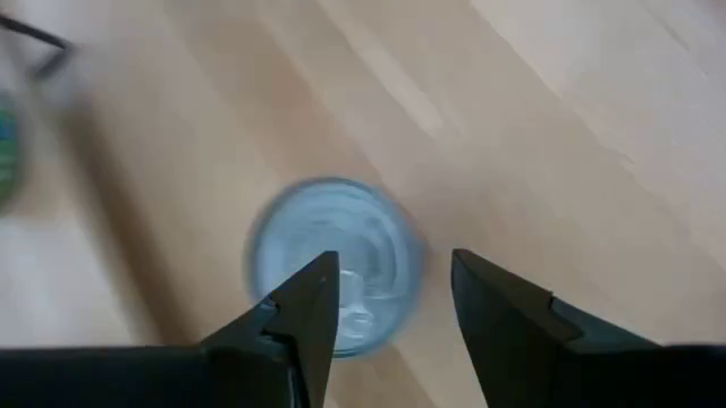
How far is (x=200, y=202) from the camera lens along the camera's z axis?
243 millimetres

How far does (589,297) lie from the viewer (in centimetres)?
17.7

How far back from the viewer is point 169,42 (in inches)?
10.06

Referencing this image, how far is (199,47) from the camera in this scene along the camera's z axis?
248mm

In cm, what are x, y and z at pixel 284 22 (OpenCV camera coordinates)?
(-4.7, -11.3, 23.0)

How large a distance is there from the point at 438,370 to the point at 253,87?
0.652 ft

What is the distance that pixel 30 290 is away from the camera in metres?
0.216

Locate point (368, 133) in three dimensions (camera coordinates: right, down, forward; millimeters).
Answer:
(5, -41, 211)

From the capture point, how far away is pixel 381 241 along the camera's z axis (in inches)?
6.86

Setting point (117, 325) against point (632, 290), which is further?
point (117, 325)

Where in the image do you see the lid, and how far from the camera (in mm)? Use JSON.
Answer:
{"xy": [365, 240], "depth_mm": 176}

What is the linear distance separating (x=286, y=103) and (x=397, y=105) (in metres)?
0.069

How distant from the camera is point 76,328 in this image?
20.7 centimetres

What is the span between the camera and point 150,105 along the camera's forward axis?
0.846 feet

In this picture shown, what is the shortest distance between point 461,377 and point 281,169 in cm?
15.4

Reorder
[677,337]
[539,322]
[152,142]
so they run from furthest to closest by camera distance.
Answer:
[152,142] > [677,337] > [539,322]

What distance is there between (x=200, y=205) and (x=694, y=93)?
27.3 centimetres

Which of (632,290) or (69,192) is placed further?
(69,192)
